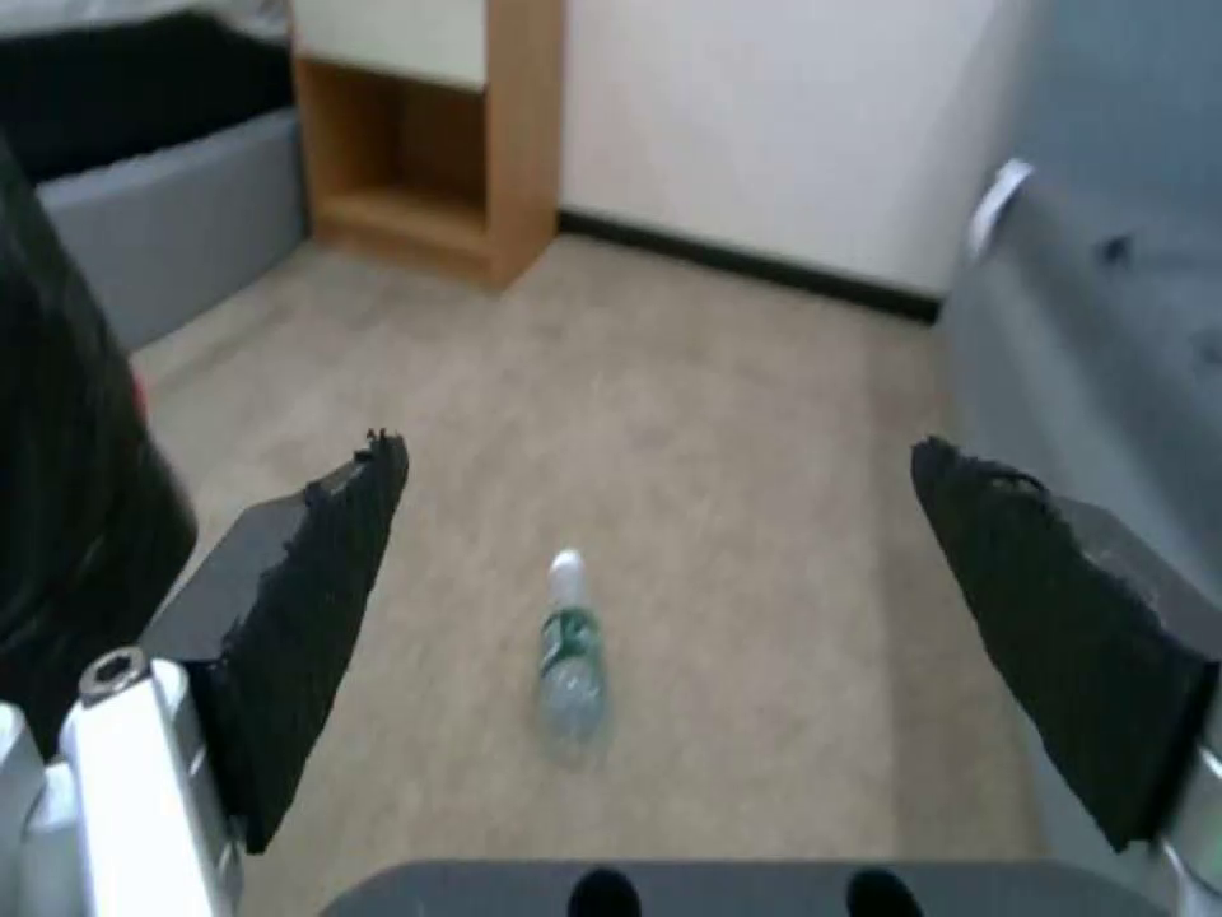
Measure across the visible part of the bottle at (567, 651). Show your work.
Actual size: about 5.2 cm
Edges: (541, 651), (601, 651)
Apparent size = 601 - 541 = 60 px
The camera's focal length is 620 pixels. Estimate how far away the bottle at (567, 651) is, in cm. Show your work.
Depth = focal length * actual size / apparent size = 620 * 5.2 / 60 = 53.7 cm
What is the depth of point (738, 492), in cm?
81.5
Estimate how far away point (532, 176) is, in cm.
123.0
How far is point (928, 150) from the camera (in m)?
1.14
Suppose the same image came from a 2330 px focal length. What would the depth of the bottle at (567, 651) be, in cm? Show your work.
Depth = focal length * actual size / apparent size = 2330 * 5.2 / 60 = 201.9 cm
